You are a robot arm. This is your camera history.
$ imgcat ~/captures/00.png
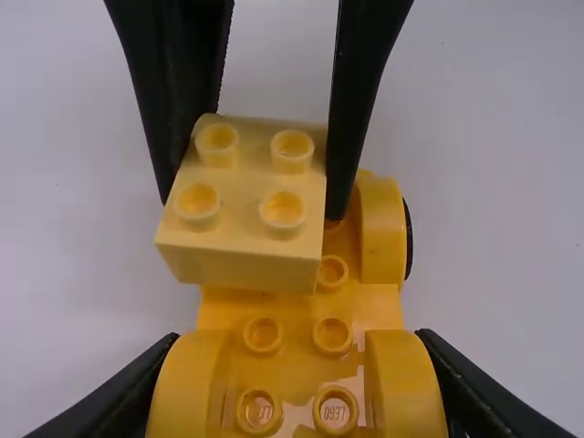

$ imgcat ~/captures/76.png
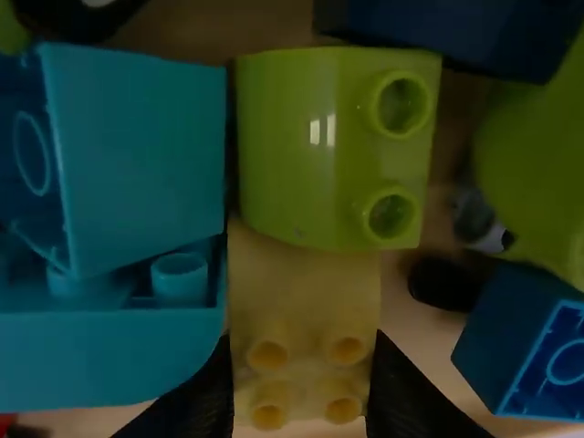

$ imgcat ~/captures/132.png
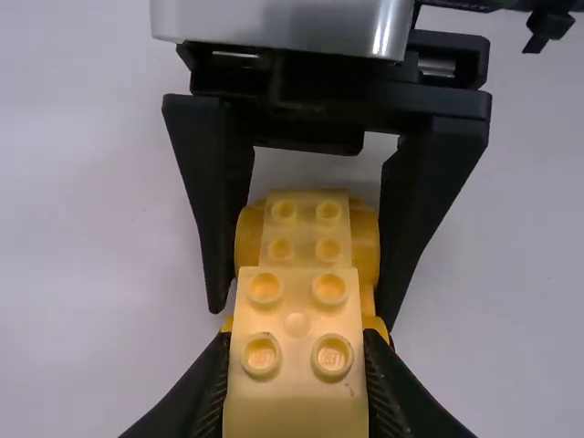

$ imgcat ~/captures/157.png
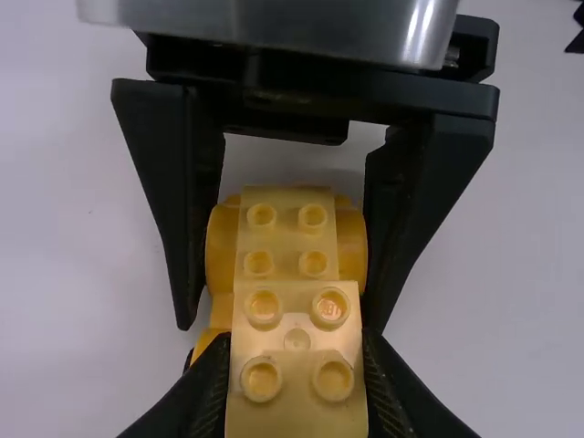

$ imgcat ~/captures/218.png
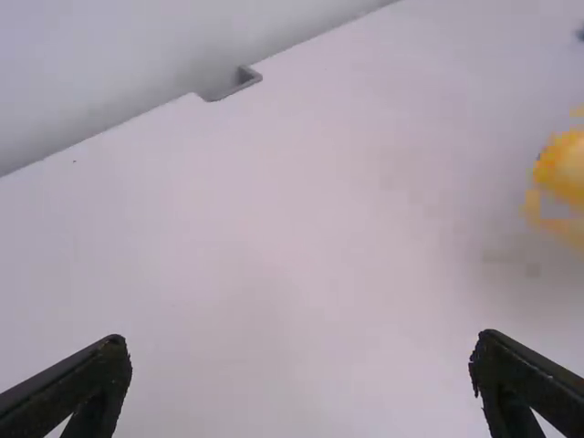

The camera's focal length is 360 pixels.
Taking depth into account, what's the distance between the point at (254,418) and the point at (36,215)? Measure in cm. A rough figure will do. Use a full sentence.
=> The segment joining the point at (254,418) and the point at (36,215) has a length of 21 cm.
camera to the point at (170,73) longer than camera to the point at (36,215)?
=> yes
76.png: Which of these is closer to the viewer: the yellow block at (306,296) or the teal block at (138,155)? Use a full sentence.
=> Of the yellow block at (306,296) and the teal block at (138,155), the lower depth value goes to the teal block.
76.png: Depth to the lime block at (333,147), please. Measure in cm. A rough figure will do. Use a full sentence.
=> The distance between the lens and the lime block at (333,147) is 5 cm.
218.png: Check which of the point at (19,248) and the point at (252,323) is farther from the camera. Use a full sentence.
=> Depth comparison of the point at (19,248) and the point at (252,323): the farther is the point at (19,248).
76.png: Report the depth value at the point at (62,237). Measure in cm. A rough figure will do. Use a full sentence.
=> From the lens, the point at (62,237) is about 5 cm away.
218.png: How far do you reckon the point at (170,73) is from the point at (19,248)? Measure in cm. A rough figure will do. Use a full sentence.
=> The direct distance between the point at (170,73) and the point at (19,248) works out to 21 cm.
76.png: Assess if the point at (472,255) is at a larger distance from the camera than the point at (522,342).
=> yes
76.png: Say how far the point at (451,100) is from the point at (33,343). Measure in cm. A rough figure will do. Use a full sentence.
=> The point at (451,100) and the point at (33,343) are 10 cm apart.
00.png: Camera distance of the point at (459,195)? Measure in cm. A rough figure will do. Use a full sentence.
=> The point at (459,195) sits 14 cm from the camera.
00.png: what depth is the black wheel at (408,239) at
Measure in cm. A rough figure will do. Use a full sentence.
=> In camera coordinates, the black wheel at (408,239) has a depth of 10 cm.
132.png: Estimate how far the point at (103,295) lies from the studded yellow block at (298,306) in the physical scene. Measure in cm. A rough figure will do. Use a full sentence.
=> Measured point to point, the studded yellow block at (298,306) and the point at (103,295) are 11 cm apart.
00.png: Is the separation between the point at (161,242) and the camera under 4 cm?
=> no
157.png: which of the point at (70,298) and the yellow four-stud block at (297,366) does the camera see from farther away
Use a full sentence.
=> Between the point at (70,298) and the yellow four-stud block at (297,366), the one lying at greater depth is the point at (70,298).
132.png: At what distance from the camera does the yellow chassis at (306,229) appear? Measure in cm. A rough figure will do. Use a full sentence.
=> The yellow chassis at (306,229) sits 11 cm from the camera.
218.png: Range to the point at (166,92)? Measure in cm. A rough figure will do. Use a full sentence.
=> The z-distance from the camera to the point at (166,92) is 35 cm.
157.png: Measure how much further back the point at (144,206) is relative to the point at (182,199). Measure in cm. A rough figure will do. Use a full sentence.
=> Compared with the point at (182,199), the point at (144,206) is farther from the lens by 6 cm.
